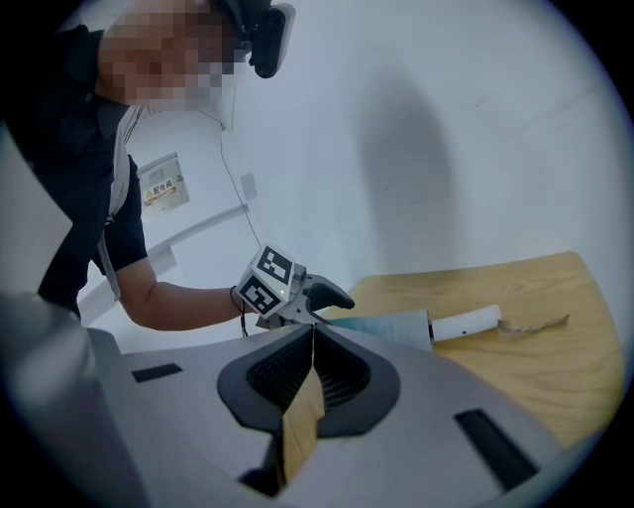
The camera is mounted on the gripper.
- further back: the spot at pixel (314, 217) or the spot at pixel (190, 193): The spot at pixel (190, 193)
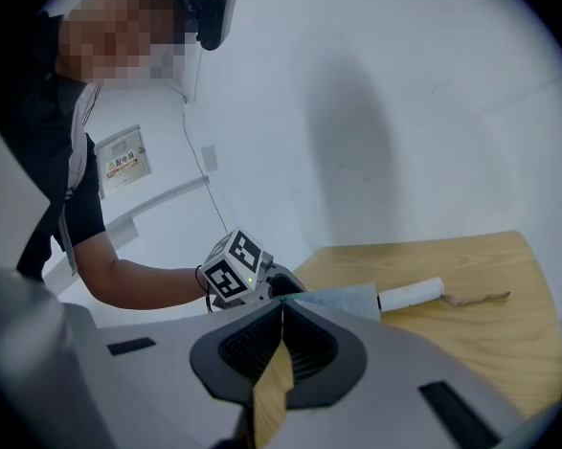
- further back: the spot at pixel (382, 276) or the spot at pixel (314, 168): The spot at pixel (314, 168)
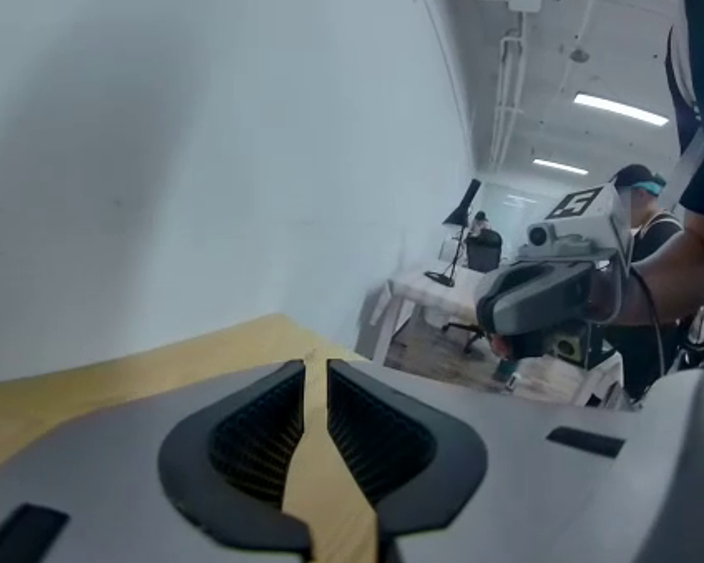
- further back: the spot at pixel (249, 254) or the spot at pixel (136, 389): The spot at pixel (249, 254)
